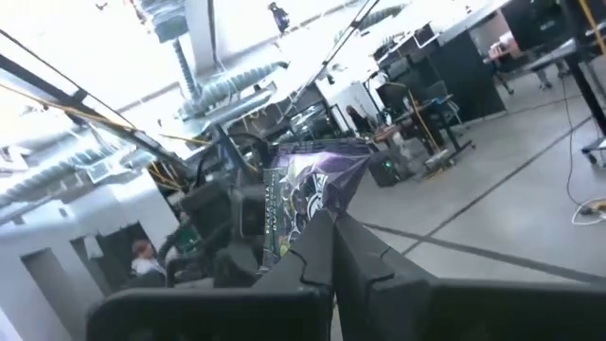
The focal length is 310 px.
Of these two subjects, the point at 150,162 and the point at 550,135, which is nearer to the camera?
the point at 550,135

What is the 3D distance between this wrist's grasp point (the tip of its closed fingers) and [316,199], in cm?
1.0

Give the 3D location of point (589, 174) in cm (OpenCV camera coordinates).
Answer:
(234.7, 1.8, 246.3)

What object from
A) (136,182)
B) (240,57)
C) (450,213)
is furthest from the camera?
(136,182)

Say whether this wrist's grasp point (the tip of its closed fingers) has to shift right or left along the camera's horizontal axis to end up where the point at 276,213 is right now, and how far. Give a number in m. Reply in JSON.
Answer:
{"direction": "left", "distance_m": 0.021}

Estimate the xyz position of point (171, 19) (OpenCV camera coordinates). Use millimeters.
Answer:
(-1029, -1227, 2440)

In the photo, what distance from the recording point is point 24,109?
297.4 centimetres

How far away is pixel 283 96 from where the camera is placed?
4909mm

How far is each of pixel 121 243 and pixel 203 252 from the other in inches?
203.21

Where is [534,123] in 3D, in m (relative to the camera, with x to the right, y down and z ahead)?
(3.303, -0.689, 4.277)

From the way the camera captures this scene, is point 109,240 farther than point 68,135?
Yes

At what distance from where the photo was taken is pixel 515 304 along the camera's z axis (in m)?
0.035

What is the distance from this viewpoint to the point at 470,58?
508.4cm

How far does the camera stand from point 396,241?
3.218 meters

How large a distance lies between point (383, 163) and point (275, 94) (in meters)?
2.127

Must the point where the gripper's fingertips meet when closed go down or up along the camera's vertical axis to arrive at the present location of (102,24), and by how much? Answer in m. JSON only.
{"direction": "up", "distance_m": 1.261}

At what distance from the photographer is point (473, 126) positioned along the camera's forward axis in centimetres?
556.4

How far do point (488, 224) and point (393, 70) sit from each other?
3.277 meters

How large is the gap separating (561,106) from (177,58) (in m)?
5.188

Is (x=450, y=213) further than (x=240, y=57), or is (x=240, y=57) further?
(x=240, y=57)

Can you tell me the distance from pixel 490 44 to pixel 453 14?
79.1cm

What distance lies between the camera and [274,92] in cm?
489.1

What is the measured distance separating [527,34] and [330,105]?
2.935 meters

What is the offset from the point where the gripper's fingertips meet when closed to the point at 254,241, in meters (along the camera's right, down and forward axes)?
(-0.056, 0.049, 0.194)

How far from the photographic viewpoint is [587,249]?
1.788 m

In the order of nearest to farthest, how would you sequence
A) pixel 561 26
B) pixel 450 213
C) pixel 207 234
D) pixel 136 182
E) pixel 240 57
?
1. pixel 207 234
2. pixel 561 26
3. pixel 450 213
4. pixel 240 57
5. pixel 136 182

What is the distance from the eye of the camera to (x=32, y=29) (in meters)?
2.273
